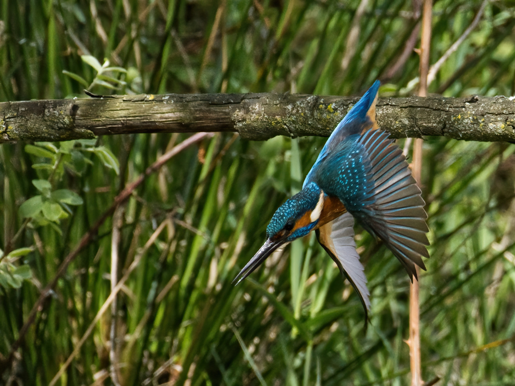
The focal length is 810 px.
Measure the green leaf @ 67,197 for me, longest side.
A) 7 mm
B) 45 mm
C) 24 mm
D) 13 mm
C)
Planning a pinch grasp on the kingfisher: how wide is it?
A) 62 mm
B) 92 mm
B)
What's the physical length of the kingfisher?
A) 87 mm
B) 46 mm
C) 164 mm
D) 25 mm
C)
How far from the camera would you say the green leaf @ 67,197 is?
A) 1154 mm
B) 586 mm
B)
